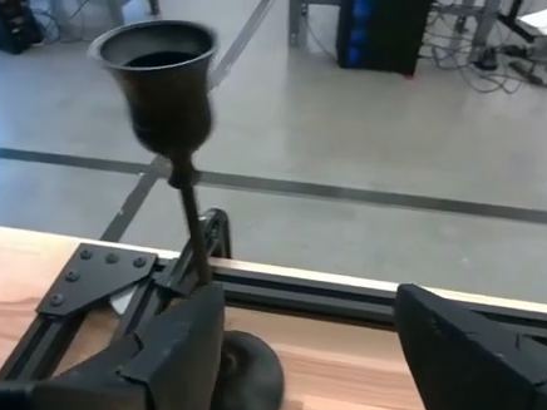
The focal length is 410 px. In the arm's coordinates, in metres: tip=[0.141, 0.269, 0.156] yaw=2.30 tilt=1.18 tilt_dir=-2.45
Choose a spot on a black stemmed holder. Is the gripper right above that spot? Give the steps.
Black stemmed holder: pixel (154, 54)
Going straight down, the gripper lands: below the image
Error right in the image ≈ -0.049 m
Error up in the image ≈ 0.056 m
Image right, in the arm's axes = (cos(yaw), sin(yaw)) = (cos(2.30), sin(2.30)) = (-0.666, 0.746)
Image up, in the arm's axes = (-sin(yaw), cos(yaw)) = (-0.746, -0.666)
Move = error right × image right + error up × image up = -0.049 × (-0.666, 0.746) + 0.056 × (-0.746, -0.666) = (-0.009, -0.074) m
New position = tip + move = (0.141, 0.269) + (-0.009, -0.074) = (0.132, 0.195) m
Length of the move = √((-0.009)² + (-0.074)²) = 0.075 m
Lined up (within 0.02 m)? 0.075 ≥ 0.02, so no
